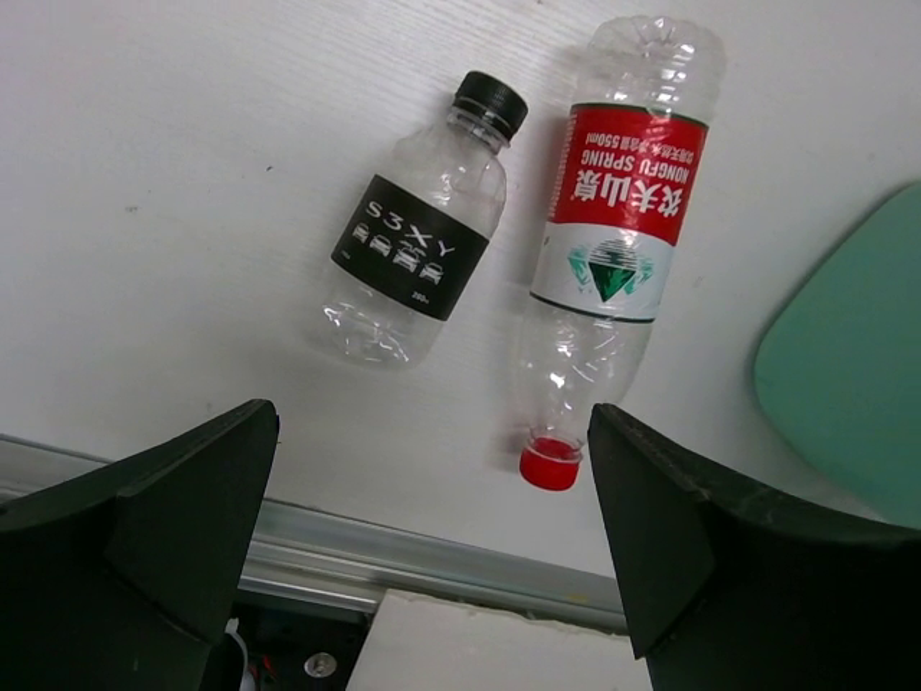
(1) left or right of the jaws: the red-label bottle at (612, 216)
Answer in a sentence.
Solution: Relative to the gripper, the red-label bottle at (612, 216) is on the right.
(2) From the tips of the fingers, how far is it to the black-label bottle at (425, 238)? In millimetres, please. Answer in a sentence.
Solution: The black-label bottle at (425, 238) sits 104 millimetres from the gripper's fingertips.
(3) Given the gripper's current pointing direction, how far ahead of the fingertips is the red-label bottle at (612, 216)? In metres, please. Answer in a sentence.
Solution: In the gripper's forward direction, the gap from the tips to the red-label bottle at (612, 216) measures 0.119 metres.
